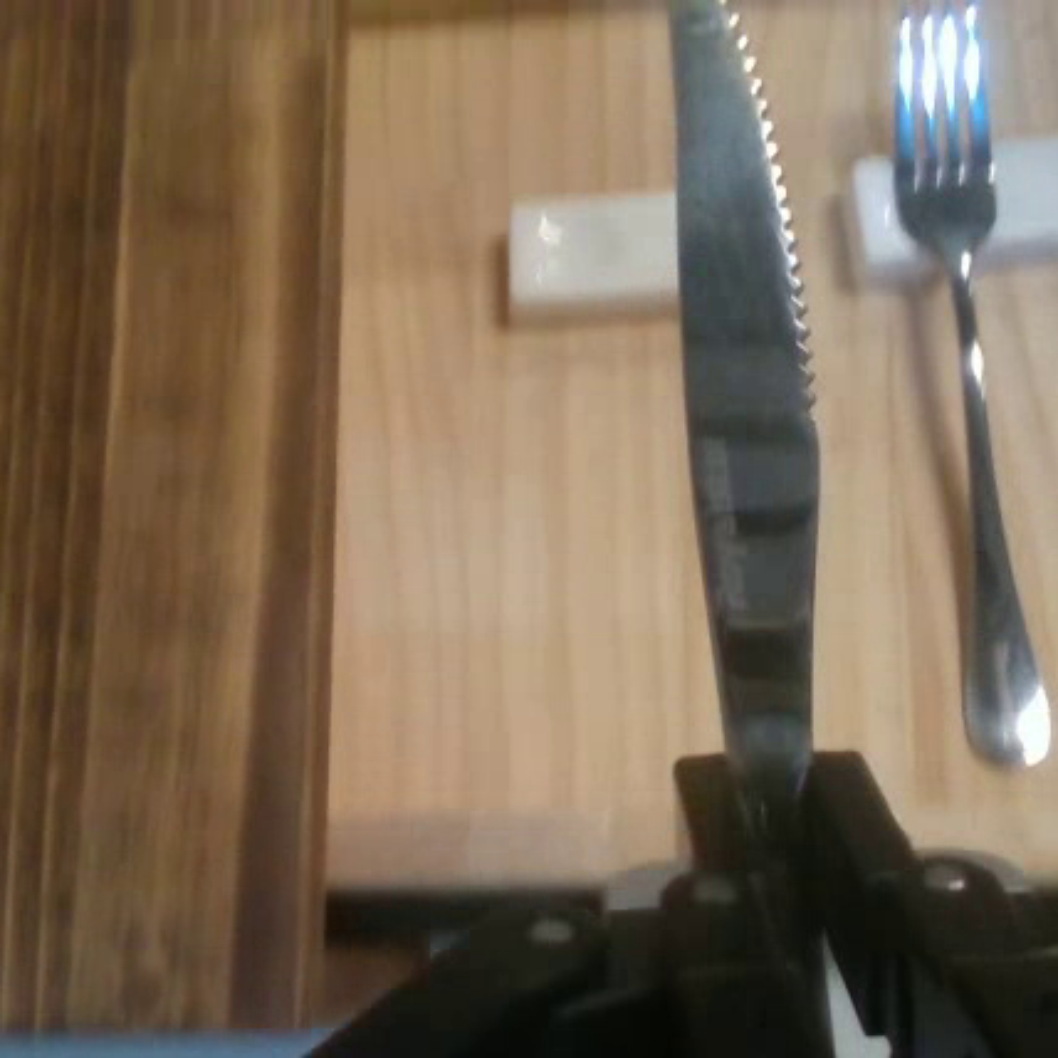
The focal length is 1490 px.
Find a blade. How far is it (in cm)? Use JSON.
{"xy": [747, 376], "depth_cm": 16.2}
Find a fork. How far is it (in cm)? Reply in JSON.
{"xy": [945, 198], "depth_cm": 42.1}
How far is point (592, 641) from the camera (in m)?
0.43
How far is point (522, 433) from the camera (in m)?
0.44
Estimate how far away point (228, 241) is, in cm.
34.5
